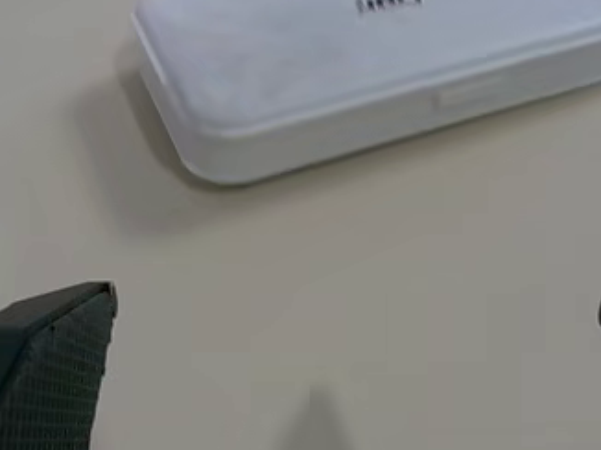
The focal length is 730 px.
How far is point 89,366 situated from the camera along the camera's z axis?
0.094 m

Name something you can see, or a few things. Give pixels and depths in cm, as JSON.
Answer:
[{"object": "white box", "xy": [402, 34], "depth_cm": 22.5}]

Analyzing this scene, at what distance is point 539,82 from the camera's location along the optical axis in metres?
0.233

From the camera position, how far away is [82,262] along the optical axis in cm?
20.8

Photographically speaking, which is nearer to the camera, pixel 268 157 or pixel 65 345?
pixel 65 345

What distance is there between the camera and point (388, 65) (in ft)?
0.705

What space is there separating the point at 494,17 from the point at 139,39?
0.370 ft

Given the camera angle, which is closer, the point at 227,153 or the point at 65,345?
the point at 65,345

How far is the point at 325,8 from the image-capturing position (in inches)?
9.19

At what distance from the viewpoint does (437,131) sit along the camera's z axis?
0.791 ft

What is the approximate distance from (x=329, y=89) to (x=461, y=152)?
5.3cm

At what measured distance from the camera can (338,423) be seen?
0.576 feet

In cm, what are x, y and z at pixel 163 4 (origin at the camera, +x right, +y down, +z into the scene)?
(-4.4, -7.1, 23.7)

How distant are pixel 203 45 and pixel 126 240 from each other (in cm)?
6.3

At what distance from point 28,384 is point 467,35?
0.187 m

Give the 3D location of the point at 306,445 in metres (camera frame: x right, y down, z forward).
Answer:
(0.001, 0.053, 0.172)

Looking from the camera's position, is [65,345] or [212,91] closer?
[65,345]

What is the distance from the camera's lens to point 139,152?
0.239 metres
